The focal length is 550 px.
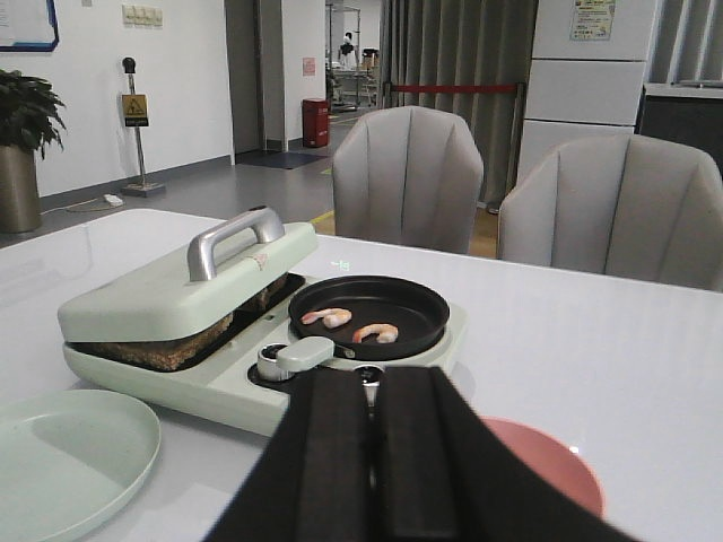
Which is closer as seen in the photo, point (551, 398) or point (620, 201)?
point (551, 398)

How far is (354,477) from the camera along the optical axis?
0.260ft

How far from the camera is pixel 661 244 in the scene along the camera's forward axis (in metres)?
1.21

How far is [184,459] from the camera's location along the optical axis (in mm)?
463

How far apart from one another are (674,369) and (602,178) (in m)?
0.76

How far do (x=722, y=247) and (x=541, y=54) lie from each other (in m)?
2.23

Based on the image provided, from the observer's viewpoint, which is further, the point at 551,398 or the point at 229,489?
the point at 551,398

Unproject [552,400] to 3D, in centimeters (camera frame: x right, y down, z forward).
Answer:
(19.3, 14.1, 55.5)

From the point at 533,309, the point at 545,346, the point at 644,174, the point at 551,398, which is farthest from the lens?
the point at 644,174

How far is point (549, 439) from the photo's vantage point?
0.42 metres

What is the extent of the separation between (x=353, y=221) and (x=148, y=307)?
1395 mm

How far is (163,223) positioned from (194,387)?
70.9 cm

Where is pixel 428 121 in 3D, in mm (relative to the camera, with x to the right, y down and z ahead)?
(231, -450, 1834)

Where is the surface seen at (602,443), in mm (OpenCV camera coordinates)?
(215, 163, 495)

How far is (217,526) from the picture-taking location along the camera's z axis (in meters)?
0.07

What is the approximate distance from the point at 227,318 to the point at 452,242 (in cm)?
134.1

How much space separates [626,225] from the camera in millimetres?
1260

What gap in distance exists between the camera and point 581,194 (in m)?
1.29

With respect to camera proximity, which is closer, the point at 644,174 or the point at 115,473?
the point at 115,473

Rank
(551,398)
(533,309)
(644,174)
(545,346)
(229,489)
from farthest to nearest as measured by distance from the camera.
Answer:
(644,174), (533,309), (545,346), (551,398), (229,489)

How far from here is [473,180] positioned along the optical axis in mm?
1709

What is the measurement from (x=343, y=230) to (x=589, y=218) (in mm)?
800

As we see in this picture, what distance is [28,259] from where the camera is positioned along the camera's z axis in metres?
0.91
